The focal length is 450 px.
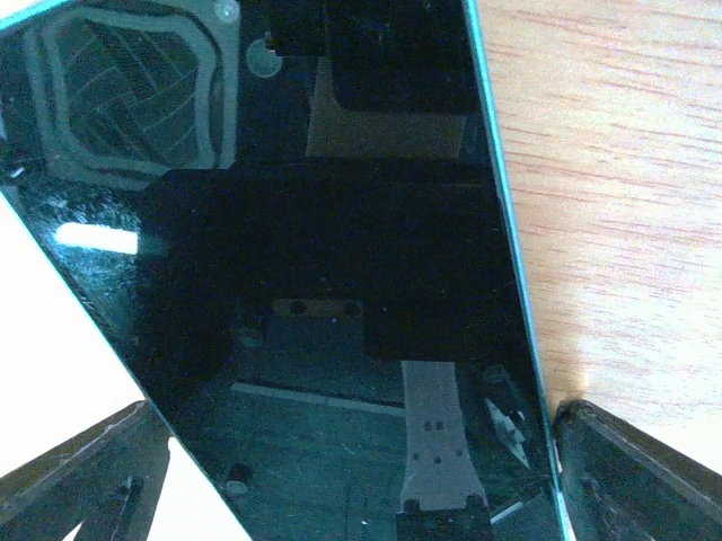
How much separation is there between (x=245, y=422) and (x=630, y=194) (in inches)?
3.22

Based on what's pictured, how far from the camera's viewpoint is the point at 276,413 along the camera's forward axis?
8.7 cm

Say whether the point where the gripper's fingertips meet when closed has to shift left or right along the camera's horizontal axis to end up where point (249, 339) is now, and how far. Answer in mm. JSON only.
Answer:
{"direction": "left", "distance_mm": 20}

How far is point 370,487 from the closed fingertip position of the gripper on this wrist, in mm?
14

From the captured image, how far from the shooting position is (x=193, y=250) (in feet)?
0.24

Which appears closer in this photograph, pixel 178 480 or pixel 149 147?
pixel 149 147

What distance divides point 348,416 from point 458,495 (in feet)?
0.11

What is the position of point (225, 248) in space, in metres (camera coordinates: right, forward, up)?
(-0.022, 0.072, 0.003)

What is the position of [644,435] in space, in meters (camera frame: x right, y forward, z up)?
(0.048, 0.074, -0.028)

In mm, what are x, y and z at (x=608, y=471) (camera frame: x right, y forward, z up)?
(43, 75, -35)

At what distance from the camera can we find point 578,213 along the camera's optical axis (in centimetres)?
7.5

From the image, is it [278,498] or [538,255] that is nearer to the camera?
[538,255]

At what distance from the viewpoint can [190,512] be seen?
0.364ft

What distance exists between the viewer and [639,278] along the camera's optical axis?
0.262 feet

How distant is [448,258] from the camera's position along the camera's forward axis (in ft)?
0.24

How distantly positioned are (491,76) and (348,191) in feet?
0.09

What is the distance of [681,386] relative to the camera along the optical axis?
0.09 metres

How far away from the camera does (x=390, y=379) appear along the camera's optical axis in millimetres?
83

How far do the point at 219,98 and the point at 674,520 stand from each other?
86 mm

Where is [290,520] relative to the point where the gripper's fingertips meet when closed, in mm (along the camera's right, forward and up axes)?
(-16, 7, -25)

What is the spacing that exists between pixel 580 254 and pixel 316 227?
0.05 m

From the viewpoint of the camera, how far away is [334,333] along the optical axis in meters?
0.08

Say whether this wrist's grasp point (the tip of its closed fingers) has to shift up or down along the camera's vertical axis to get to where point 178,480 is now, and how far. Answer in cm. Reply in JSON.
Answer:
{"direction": "down", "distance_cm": 1.8}

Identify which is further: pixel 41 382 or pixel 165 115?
pixel 41 382

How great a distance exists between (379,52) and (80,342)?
3.03 inches
